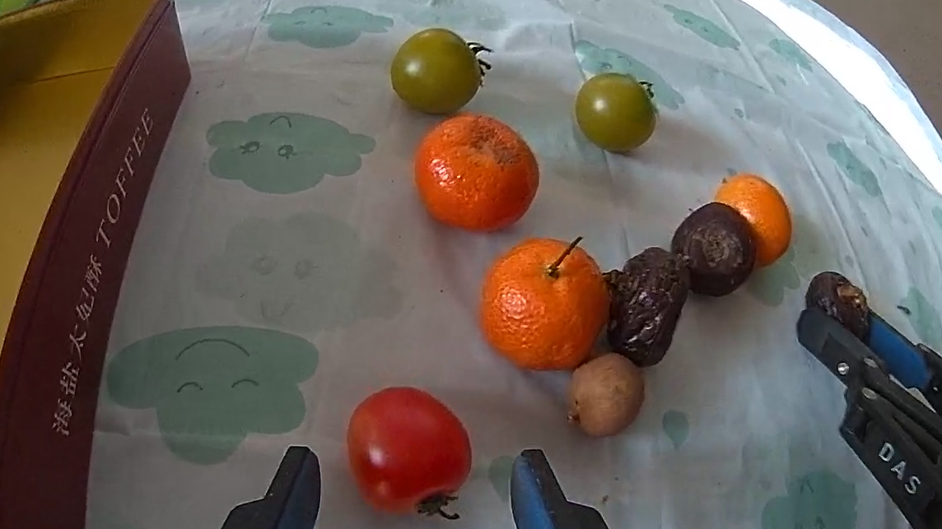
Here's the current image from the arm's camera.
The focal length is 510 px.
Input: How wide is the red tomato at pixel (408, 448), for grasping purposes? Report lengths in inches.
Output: I'd put it at 1.2 in.
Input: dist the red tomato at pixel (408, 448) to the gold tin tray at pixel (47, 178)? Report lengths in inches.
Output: Looks like 7.4 in.
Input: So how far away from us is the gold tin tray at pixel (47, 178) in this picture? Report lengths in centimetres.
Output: Estimated at 17.0 cm.
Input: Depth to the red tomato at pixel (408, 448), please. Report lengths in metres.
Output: Maybe 0.120 m.
